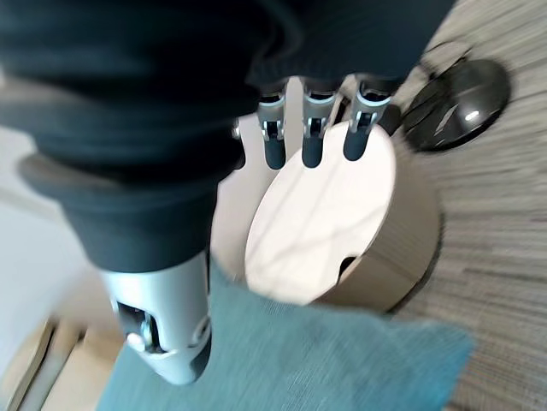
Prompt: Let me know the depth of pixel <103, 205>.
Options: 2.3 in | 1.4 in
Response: 2.3 in

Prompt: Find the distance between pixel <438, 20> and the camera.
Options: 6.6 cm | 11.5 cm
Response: 6.6 cm

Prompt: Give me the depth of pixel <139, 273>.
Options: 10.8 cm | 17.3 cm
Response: 10.8 cm

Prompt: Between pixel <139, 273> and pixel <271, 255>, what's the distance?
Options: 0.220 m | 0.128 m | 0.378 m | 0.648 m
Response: 0.648 m

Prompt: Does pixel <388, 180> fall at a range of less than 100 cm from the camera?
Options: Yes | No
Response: Yes

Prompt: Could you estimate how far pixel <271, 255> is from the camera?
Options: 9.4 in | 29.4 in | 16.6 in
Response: 29.4 in

